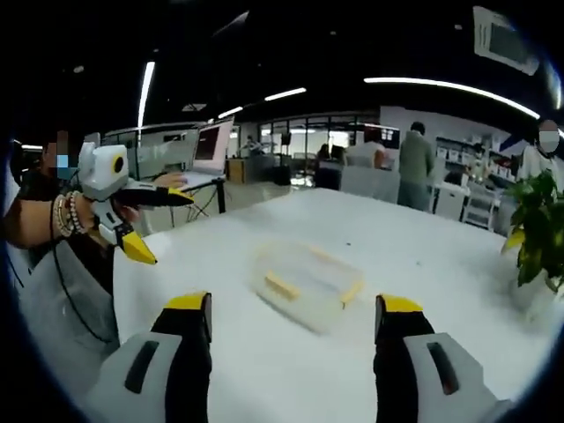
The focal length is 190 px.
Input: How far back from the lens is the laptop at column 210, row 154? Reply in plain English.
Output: Estimated at 0.77 m.
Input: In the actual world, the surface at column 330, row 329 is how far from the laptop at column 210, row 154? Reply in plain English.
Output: That's roughly 0.82 m.
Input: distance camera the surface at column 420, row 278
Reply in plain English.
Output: Depth: 0.34 m.
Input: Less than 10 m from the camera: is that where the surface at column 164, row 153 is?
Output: yes
